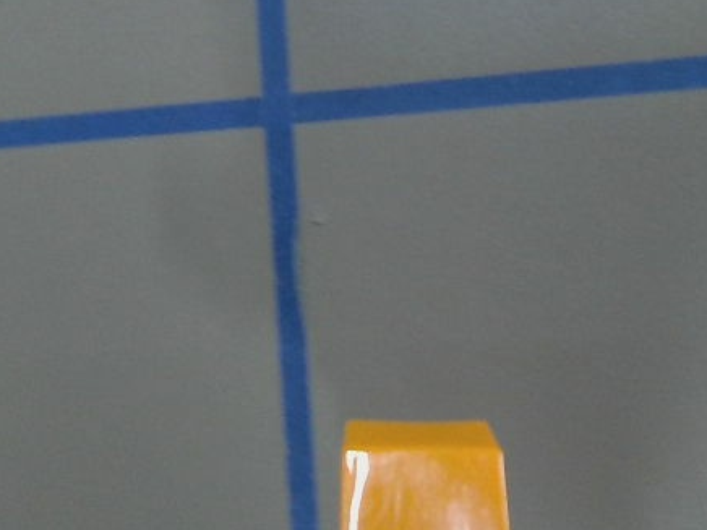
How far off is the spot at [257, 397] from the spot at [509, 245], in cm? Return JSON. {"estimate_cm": 10}
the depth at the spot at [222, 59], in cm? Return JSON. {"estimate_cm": 26}
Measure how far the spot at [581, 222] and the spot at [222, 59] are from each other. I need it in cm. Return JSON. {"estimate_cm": 13}
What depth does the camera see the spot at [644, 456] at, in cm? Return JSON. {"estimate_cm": 24}
